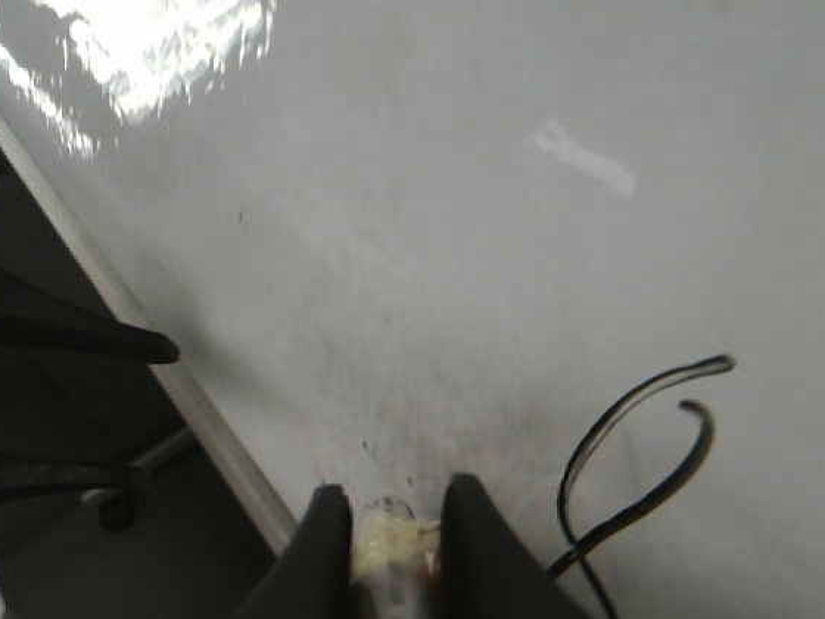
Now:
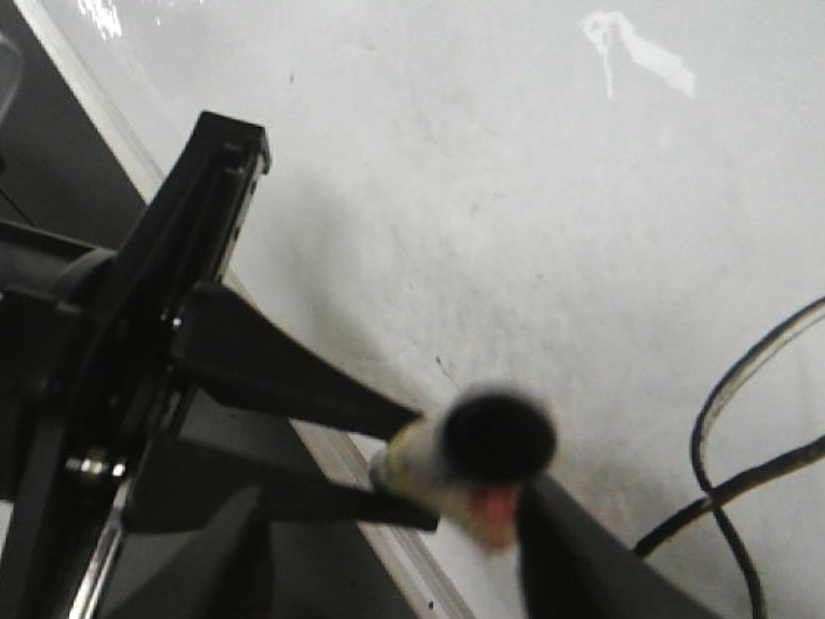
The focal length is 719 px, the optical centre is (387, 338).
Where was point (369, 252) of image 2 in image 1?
[305, 357]
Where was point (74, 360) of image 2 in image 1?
moved
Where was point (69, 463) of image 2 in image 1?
moved
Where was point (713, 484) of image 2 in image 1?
[577, 538]
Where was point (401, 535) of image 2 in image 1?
hidden
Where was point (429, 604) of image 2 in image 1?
out of view
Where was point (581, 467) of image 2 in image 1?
hidden
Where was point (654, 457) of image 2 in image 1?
[533, 519]
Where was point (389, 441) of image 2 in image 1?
moved
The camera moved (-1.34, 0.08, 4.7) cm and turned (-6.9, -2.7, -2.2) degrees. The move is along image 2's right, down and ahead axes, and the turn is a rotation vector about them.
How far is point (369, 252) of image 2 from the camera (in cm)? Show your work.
In image 1: (305, 357)
Lens distortion: small
Corrected for the turn = (305, 357) rotated by (6.9, 2.7, 2.2) degrees = (340, 268)
Shift in x = 340 - 369 = -29 px
Pixels from centre = 340 - 387 = -47 px
Depth = (focal length * move right - pixels from centre * move ahead) / shift = (719 * (-1.34) - (-47) * 4.7) / (-29) = (-963.46 - (-220.9)) / (-29) = -742.56 / (-29) = 25.6 cm
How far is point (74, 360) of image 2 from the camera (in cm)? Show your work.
In image 1: it moved, so can't triangulate
Estimated depth ≈ 15.4 cm
